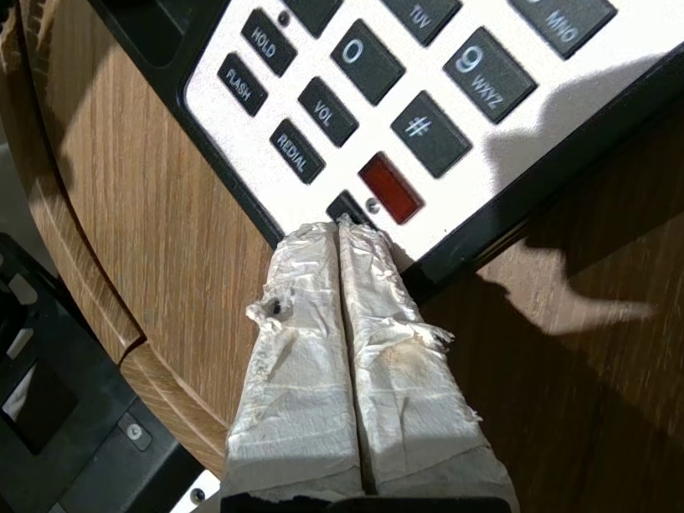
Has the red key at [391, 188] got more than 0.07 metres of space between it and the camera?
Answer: yes
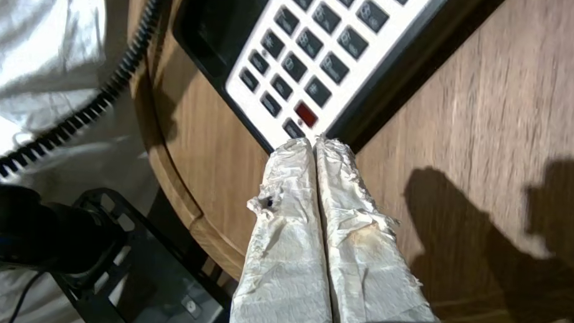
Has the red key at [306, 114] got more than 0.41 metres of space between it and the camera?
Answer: no
